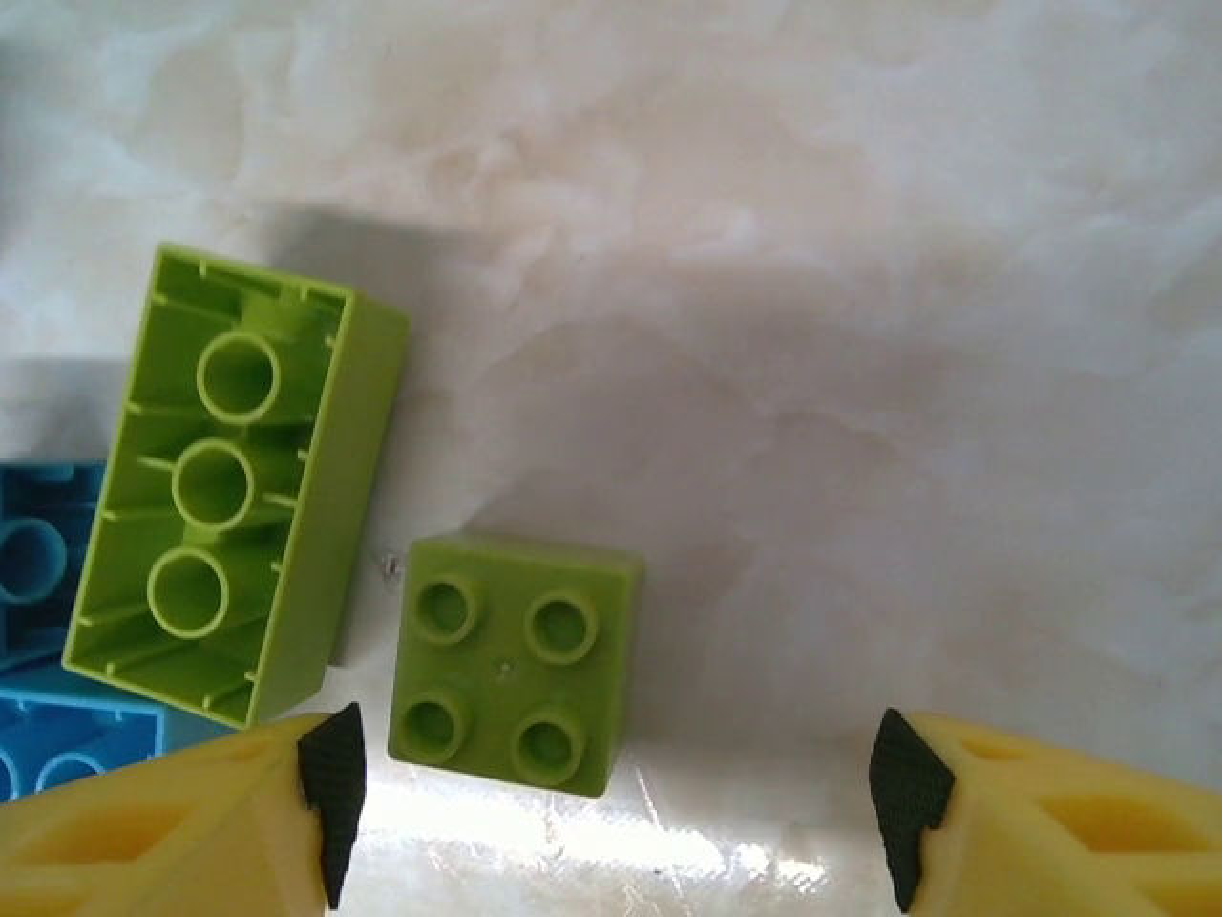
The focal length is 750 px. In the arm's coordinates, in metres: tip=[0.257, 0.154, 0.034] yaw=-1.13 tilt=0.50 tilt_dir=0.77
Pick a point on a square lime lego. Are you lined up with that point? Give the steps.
Square lime lego: at (512, 663)
Going straight down, the gripper lands at: (623, 734)
Gap right in the image ≈ -0.016 m
Gap up in the image ≈ 0.009 m
Image right, in the arm's axes = (cos(yaw), sin(yaw)) = (cos(-1.13), sin(-1.13)) = (0.427, -0.904)
Image up, in the arm's axes = (-sin(yaw), cos(yaw)) = (0.904, 0.427)
Move = gap right × image right + gap up × image up = -0.016 × (0.427, -0.904) + 0.009 × (0.904, 0.427) = (0.001, 0.018) m
Goal = tip + move = (0.257, 0.154) + (0.001, 0.018) = (0.258, 0.172) m
Distance to move = √(0.001² + 0.018²) = 0.018 m
Lined up (within 0.02 m)? 0.018 < 0.02, so yes
